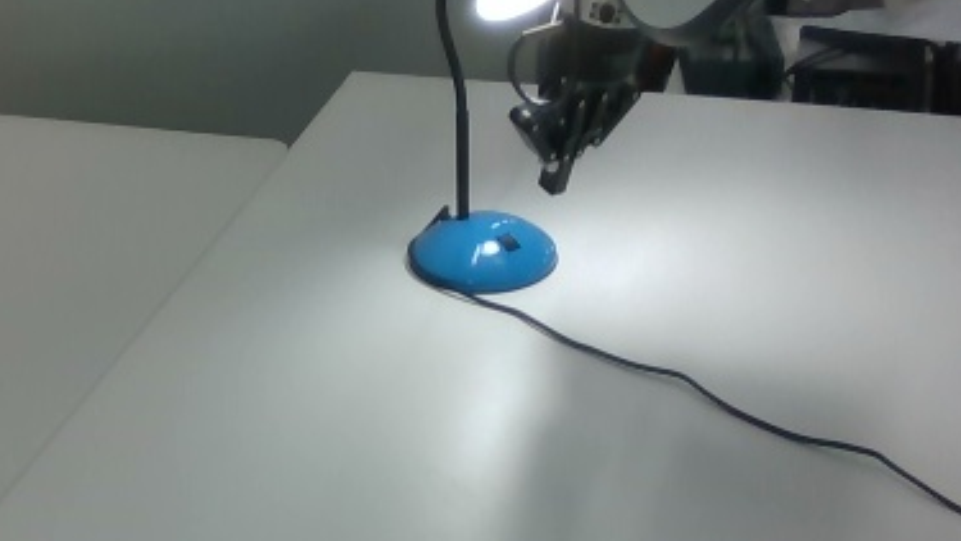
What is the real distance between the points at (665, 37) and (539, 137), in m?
0.209
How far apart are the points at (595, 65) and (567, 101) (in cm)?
4.7
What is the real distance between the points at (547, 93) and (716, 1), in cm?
24.3
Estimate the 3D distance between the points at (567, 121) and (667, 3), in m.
0.242
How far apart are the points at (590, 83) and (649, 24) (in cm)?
16.9
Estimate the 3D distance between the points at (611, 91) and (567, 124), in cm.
4.6
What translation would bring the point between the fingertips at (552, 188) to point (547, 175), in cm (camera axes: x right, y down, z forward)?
-0.8, -0.7, -2.1
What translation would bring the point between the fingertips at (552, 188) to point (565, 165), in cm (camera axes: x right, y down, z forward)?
0.5, -1.4, -3.2
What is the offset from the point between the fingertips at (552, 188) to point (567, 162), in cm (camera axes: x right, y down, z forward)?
0.7, -1.6, -3.3
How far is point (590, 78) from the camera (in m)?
1.259
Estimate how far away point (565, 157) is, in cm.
134.1
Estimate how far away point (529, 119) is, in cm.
128.9
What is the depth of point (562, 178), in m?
1.363
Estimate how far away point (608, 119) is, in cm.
134.3
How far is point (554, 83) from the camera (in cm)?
127.9
